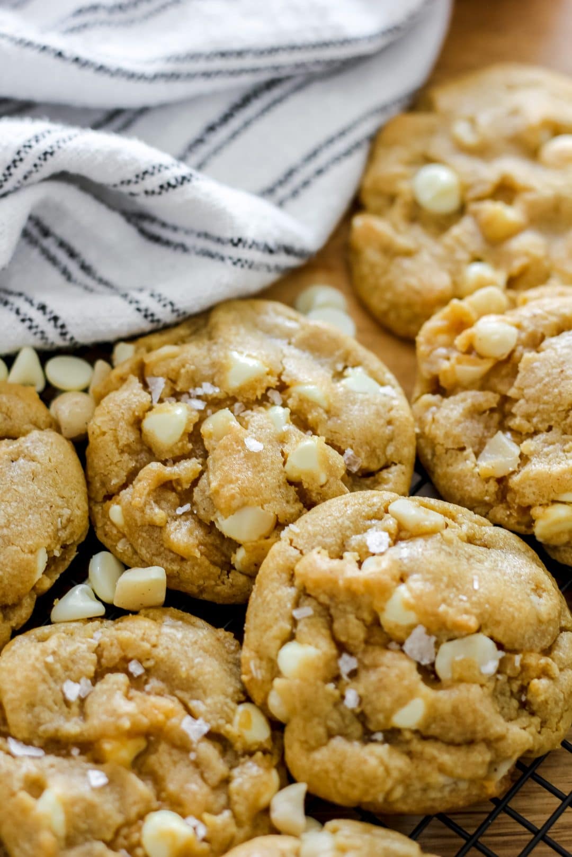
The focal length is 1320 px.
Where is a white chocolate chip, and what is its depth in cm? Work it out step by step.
Position in the image: (467, 652)
Edge pixels: (435, 660), (501, 652)
Size in pixels = sqrt((501 - 435)^2 + (660 - 652)^2) = 66 px
Real size ≈ 1.4 cm
Distance = focal length * real size / size in pixels = 1320 * 1.4 / 66 = 28.0 cm
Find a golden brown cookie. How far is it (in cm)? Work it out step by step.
Position in the image: (237, 439)
Edge pixels: (92, 517), (383, 365)
Size in pixels = sqrt((383 - 92)^2 + (517 - 365)^2) = 328 px
Real size ≈ 7.7 cm
Distance = focal length * real size / size in pixels = 1320 * 7.7 / 328 = 31.0 cm
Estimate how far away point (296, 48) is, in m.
0.36
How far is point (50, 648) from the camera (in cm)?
28.3
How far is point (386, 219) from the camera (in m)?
0.36
